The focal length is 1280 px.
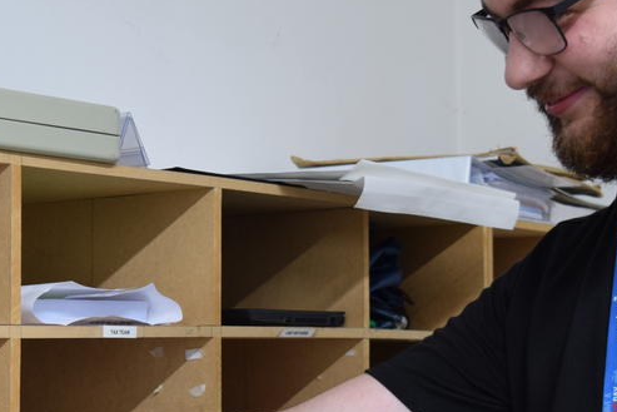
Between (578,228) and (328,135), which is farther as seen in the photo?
(328,135)

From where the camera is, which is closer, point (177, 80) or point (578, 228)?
point (578, 228)

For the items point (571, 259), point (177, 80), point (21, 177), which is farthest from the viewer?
point (177, 80)

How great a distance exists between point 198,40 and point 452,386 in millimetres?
1565

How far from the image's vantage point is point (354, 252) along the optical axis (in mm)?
2540

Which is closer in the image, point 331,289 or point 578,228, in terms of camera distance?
point 578,228

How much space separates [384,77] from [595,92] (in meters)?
2.28

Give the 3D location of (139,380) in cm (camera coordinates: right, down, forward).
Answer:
(-29, 30, 218)

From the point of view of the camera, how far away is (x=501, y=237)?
10.3 ft

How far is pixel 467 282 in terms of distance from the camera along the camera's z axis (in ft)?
9.36

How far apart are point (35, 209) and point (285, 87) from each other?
102cm

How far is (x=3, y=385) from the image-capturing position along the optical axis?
1.75 meters

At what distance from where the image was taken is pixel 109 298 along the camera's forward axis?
1.97 m

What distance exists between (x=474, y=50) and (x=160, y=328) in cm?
219

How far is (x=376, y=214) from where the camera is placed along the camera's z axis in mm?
2768

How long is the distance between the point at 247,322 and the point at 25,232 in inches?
18.6

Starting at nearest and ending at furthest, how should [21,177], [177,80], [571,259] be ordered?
1. [571,259]
2. [21,177]
3. [177,80]

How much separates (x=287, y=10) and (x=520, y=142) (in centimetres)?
96

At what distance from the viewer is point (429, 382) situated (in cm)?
161

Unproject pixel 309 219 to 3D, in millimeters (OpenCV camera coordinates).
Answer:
(2, 29, 2624)

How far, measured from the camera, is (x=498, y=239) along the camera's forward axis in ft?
10.4

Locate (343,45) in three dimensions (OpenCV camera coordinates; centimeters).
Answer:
(9, -43, 347)

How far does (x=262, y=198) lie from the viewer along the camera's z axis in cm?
233
